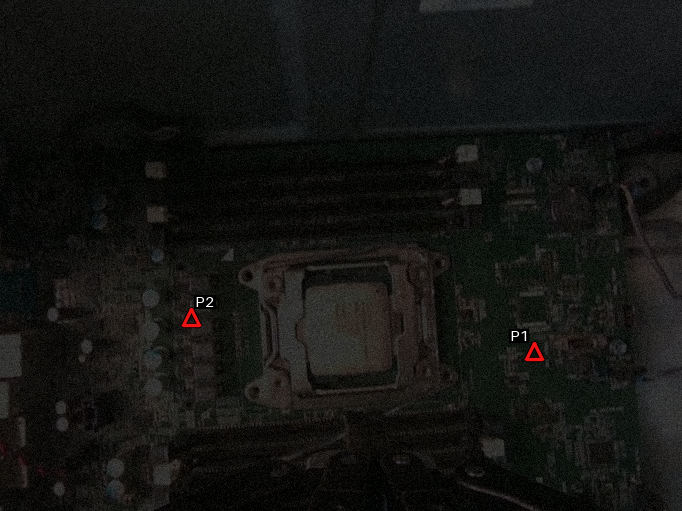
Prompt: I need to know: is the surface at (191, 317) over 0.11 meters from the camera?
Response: Yep.

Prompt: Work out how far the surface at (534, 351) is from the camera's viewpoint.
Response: 0.209 meters.

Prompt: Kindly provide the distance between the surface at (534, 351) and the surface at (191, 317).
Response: 0.169 meters.

